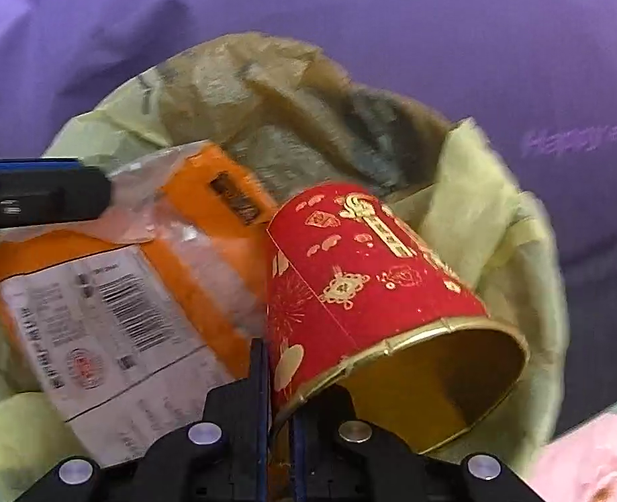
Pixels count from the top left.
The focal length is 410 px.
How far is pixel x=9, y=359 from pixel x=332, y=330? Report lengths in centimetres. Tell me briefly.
The distance is about 11.8 cm.
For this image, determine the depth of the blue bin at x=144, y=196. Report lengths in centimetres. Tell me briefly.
I don't see any blue bin in this image.
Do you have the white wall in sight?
no
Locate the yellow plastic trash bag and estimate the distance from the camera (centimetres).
x=493, y=173, 15.1 cm
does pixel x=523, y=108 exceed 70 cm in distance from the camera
no
